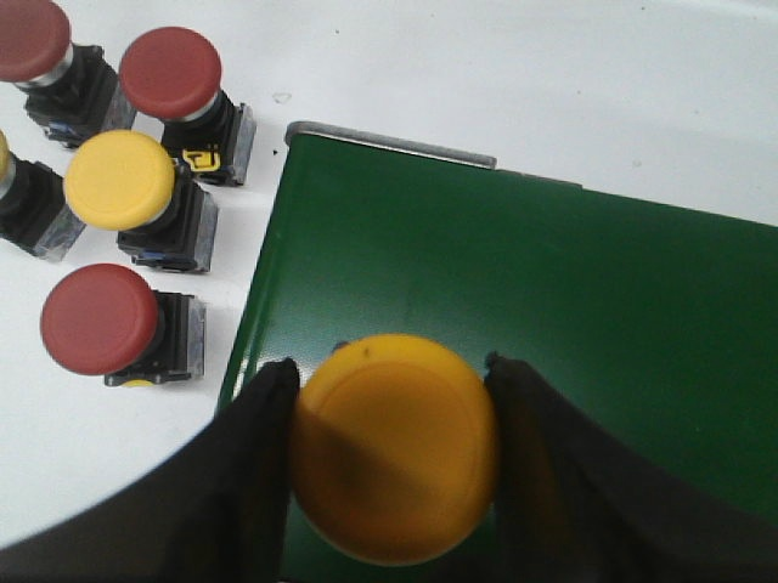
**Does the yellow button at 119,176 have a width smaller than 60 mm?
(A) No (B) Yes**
(B)

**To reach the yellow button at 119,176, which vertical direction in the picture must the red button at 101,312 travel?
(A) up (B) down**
(A)

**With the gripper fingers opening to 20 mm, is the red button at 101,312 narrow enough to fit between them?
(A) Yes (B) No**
(B)

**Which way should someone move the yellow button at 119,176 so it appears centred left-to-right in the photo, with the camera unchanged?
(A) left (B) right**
(B)

